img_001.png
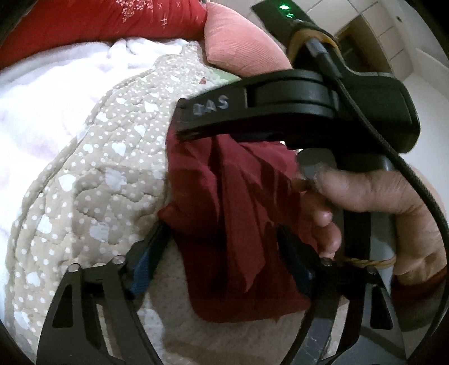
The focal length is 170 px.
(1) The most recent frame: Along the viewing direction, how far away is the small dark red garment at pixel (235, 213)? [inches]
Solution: 4.4 in
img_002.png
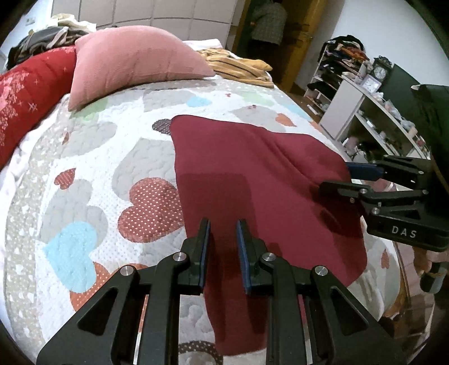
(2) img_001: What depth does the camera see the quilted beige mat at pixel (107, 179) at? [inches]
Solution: 3.8 in
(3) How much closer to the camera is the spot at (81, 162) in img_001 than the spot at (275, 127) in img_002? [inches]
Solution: 10.5 in
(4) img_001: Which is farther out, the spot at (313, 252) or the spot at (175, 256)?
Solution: the spot at (175, 256)
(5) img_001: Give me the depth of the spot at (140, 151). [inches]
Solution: 5.0 in
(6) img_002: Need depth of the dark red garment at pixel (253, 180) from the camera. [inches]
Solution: 6.9 in
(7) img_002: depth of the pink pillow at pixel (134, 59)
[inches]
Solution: 11.6 in
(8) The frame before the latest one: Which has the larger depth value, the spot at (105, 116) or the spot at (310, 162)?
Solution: the spot at (105, 116)
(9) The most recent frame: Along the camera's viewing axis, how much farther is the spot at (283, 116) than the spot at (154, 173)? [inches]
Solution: 6.9 in
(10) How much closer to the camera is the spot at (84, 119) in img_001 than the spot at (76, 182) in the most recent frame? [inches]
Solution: 3.4 in
